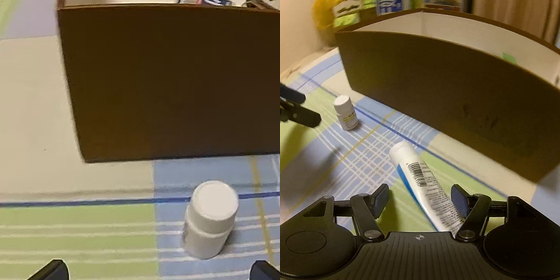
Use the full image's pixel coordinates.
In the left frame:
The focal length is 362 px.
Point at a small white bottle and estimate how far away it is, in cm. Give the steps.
Pixel: (211, 224)
Endpoints: (184, 214), (234, 225)
Apparent size = √((234 - 184)² + (225 - 214)²) = 51 px
Physical size ≈ 2.7 cm
Depth = focal length · physical size / apparent size = 362 · 2.7 / 51 = 19.2 cm
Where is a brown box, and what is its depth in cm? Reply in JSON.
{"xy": [266, 89], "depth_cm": 19.4}
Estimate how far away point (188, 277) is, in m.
0.207
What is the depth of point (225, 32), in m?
0.157
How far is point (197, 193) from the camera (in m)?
0.186
